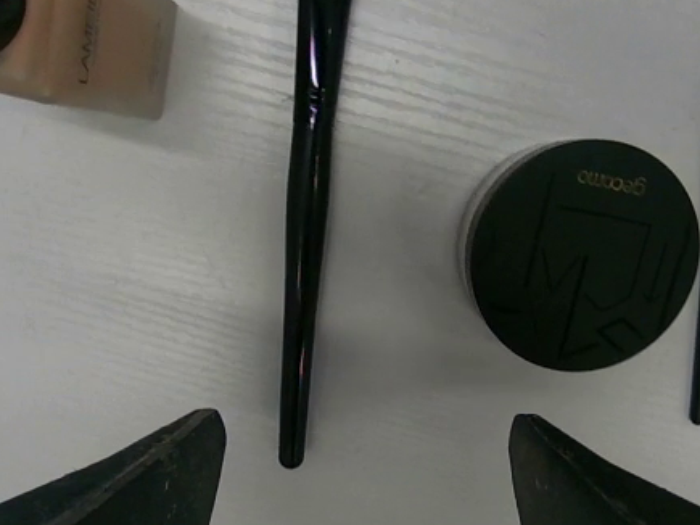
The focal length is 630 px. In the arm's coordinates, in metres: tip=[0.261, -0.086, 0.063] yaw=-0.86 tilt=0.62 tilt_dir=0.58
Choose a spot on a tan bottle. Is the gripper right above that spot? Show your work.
Tan bottle: pixel (53, 29)
Spot straight below the gripper: (358, 366)
Error right in the image: about -0.055 m
Error up in the image: about 0.082 m
Image right, in the arm's axes = (cos(yaw), sin(yaw)) = (cos(-0.86), sin(-0.86)) = (0.652, -0.758)
Image up, in the arm's axes = (-sin(yaw), cos(yaw)) = (0.758, 0.652)
Move = error right * image right + error up * image up = -0.055 * (0.652, -0.758) + 0.082 * (0.758, 0.652) = (0.026, 0.095) m
Goal = tip + move = (0.261, -0.086) + (0.026, 0.095) = (0.287, 0.009) m
Length of the move = sqrt(0.026^2 + 0.095^2) = 0.098 m
Lined up (within 0.02 m)? 0.098 >= 0.02, so no
